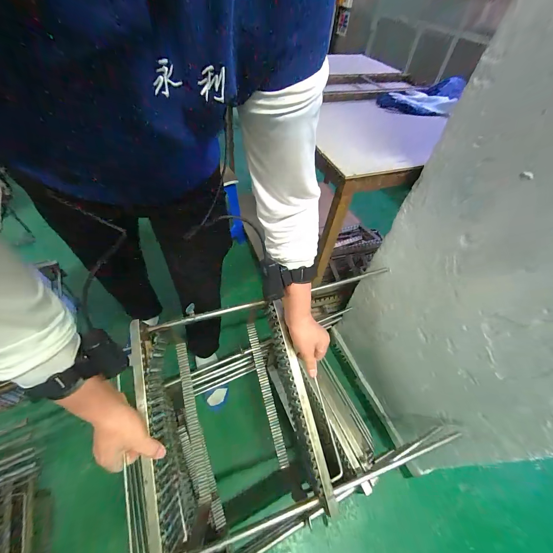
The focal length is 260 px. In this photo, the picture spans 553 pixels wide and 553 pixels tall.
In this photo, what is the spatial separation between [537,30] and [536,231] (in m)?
0.272

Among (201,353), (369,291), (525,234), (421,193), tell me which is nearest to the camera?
(525,234)

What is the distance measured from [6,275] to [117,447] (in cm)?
30.2

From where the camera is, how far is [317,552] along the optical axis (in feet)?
2.546

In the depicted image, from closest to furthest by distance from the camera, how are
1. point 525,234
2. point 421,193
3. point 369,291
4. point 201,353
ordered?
point 525,234 → point 421,193 → point 369,291 → point 201,353

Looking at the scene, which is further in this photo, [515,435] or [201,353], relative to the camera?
[201,353]

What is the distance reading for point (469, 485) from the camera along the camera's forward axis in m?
0.836

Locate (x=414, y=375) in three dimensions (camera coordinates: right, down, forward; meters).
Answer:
(0.367, 0.263, 0.685)

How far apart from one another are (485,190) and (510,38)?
209mm

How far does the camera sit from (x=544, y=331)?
40.8cm

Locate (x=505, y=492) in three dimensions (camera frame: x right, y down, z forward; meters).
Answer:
(0.723, 0.680, 0.814)

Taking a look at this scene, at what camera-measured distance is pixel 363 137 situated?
826 millimetres

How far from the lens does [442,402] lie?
620mm

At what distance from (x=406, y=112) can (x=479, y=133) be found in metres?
0.457

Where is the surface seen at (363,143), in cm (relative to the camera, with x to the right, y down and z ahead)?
(27.8, -42.8, 82.8)

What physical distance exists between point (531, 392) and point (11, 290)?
0.757m

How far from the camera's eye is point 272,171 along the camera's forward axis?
32.8 cm

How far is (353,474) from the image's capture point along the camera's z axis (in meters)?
0.547

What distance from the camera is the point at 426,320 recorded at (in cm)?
62.8

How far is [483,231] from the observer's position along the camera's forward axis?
45.8 centimetres

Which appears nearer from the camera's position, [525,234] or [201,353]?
[525,234]

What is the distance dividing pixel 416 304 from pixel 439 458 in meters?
0.425
